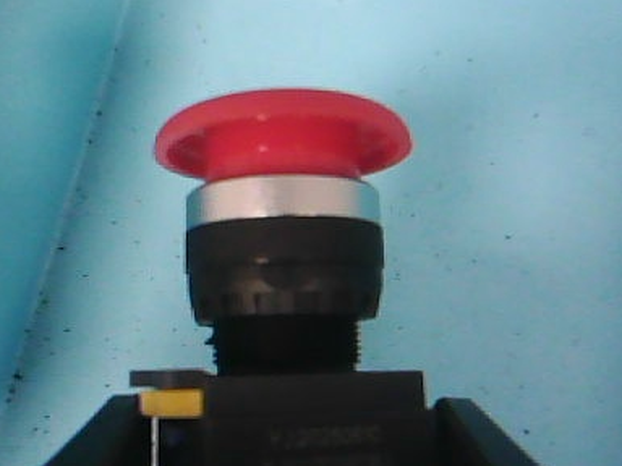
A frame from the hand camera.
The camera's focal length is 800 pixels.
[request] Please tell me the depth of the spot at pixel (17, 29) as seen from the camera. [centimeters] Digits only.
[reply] 17.7
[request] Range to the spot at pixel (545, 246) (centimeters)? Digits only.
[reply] 20.7
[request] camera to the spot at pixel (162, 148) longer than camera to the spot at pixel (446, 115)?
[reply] No.
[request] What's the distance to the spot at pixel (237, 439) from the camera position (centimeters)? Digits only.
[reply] 9.6
